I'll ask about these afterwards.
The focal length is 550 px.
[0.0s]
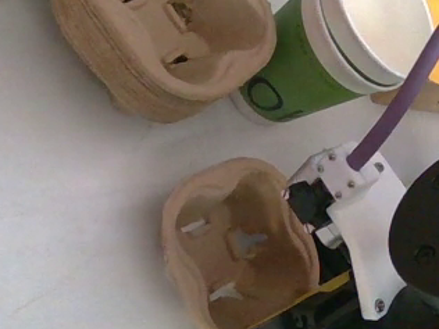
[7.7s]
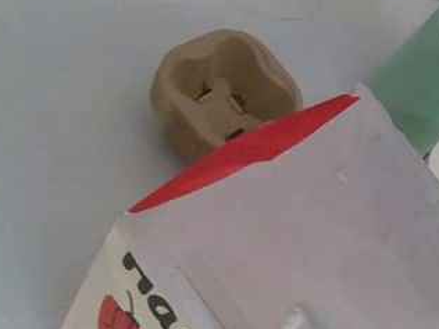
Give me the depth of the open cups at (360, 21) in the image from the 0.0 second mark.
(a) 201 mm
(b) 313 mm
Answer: b
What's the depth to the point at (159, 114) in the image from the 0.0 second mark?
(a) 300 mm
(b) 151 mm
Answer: a
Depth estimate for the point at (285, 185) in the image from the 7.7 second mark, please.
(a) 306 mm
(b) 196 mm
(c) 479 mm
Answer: b
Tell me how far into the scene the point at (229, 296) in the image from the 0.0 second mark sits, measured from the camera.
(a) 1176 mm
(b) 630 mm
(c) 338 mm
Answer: c
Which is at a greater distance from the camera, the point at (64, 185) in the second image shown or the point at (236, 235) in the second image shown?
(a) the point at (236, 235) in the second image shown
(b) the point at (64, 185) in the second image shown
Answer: b
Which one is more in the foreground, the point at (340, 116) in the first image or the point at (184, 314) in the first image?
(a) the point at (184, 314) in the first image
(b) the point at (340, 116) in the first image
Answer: a
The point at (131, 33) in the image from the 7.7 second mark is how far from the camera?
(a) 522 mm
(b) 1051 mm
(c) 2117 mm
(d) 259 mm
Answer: a
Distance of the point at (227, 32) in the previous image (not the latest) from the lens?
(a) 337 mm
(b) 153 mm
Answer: a
